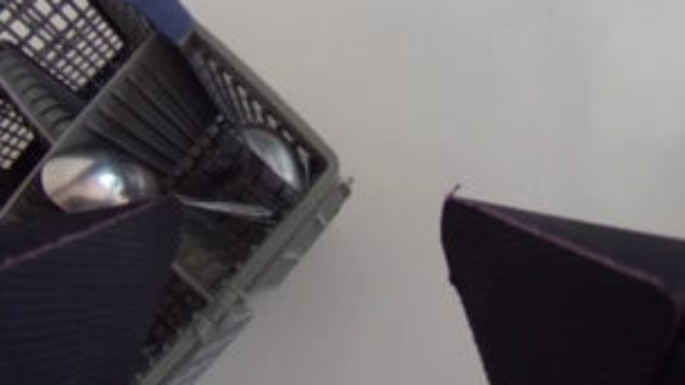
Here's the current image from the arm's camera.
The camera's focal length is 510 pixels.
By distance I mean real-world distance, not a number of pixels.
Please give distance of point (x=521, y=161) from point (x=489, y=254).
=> My estimate is 200 millimeters.
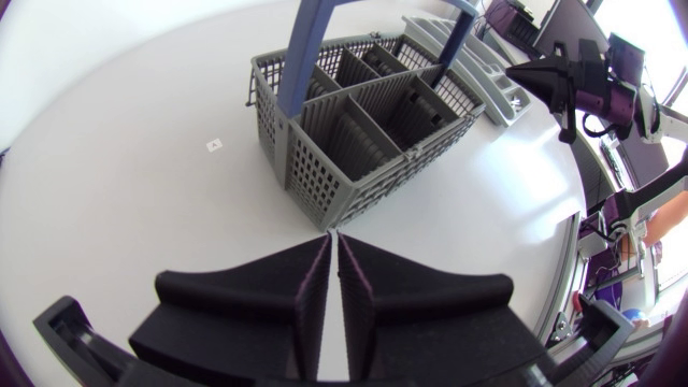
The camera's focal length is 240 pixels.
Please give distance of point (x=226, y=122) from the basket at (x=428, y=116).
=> My estimate is 250 millimeters.
